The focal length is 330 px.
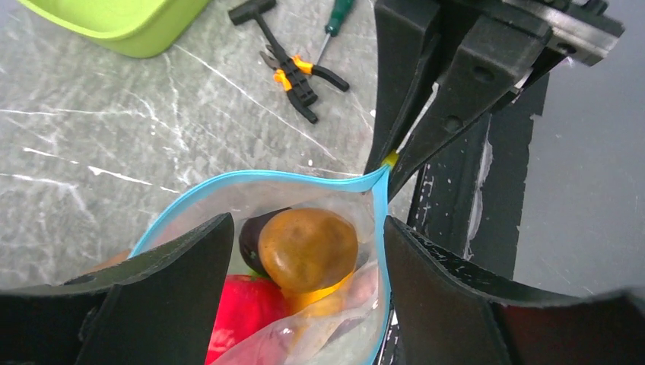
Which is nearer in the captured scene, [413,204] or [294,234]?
[294,234]

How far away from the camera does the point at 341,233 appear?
232 millimetres

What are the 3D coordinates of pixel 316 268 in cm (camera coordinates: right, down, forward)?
(-0.3, 5.5, 21.6)

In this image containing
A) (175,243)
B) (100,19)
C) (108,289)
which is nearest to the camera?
(108,289)

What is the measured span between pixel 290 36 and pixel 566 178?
15.94 inches

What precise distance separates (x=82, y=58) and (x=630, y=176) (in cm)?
76.2

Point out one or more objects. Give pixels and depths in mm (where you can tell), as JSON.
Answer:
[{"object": "green-handled screwdriver", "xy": [335, 18], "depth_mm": 458}, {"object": "brown pear", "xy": [308, 246], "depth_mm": 217}, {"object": "blue-green zipper", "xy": [259, 177], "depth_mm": 181}, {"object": "dark plum", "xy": [250, 235]}]

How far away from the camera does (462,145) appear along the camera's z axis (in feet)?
1.334

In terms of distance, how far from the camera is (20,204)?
0.441 m

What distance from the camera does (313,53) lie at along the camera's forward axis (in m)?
0.465

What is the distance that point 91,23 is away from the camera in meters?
0.509

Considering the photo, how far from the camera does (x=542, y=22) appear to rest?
96mm

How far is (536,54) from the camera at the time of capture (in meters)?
0.099

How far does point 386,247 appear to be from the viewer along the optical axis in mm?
139

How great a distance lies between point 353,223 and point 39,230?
0.440 m

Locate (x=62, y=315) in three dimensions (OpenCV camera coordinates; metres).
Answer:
(-0.040, 0.020, 0.051)

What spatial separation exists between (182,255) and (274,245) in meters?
0.125

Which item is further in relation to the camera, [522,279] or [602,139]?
[602,139]
